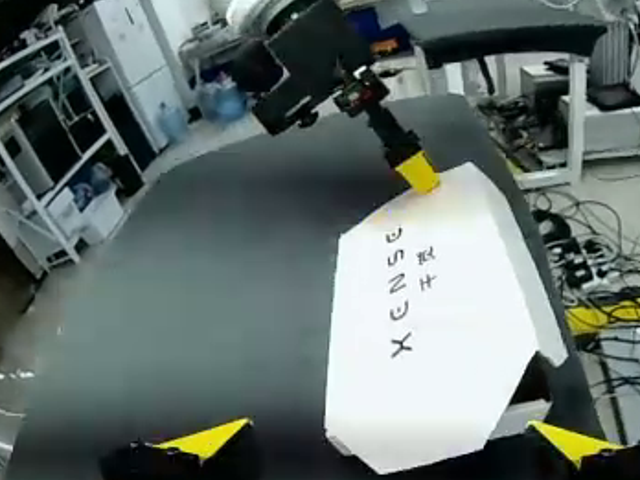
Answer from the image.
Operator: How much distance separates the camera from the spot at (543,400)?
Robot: 18.3 cm
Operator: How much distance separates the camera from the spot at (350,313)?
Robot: 27.6 cm
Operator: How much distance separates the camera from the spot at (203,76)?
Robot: 432.4 cm
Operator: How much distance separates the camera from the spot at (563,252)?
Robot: 116.1 cm
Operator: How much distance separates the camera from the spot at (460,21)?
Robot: 122.7 cm
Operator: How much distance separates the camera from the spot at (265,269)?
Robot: 43.1 cm
